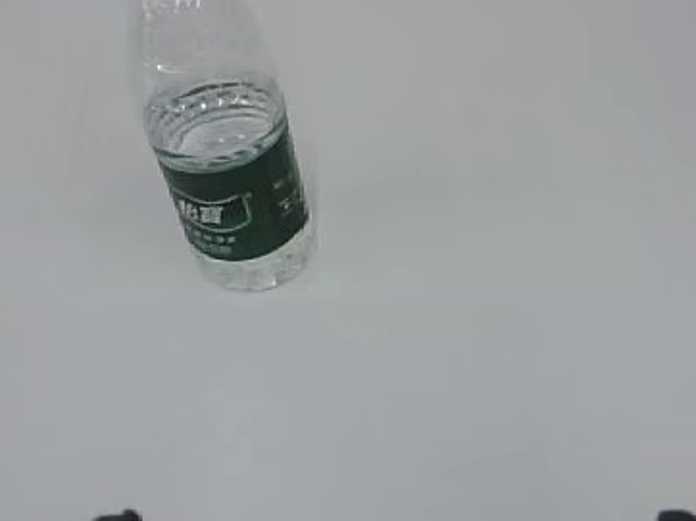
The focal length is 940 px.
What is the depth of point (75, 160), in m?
0.514
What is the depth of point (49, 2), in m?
0.600
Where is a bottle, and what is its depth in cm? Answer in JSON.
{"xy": [220, 135], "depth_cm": 35.9}
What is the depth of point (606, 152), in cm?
49.7
